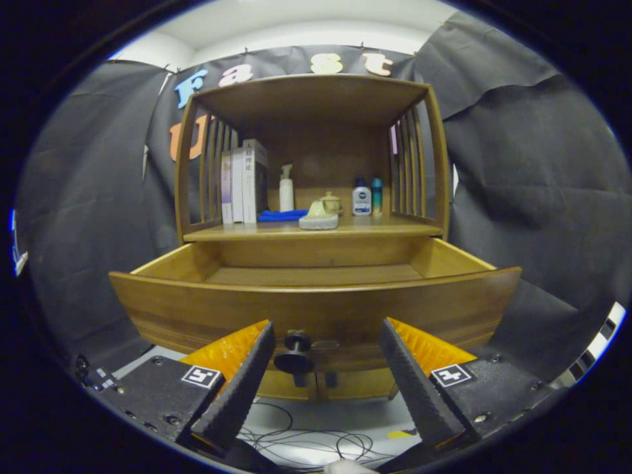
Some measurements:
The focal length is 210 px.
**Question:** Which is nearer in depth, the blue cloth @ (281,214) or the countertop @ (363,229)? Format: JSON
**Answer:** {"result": "countertop"}

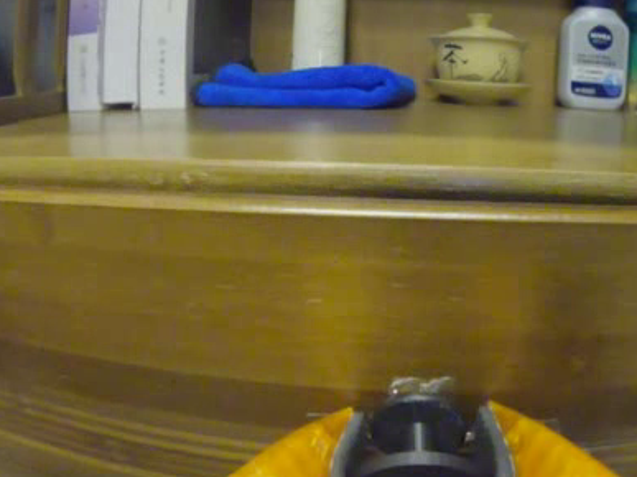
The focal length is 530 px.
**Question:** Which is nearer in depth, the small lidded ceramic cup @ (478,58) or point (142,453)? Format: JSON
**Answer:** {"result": "point (142,453)"}

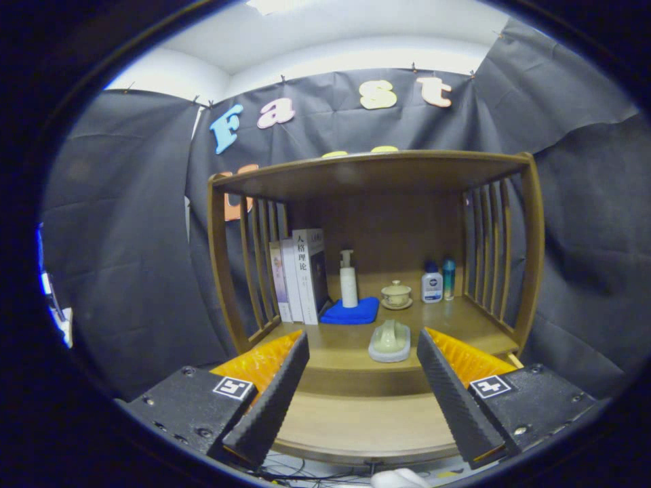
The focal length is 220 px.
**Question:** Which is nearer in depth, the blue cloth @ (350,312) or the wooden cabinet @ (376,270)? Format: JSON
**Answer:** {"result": "blue cloth"}

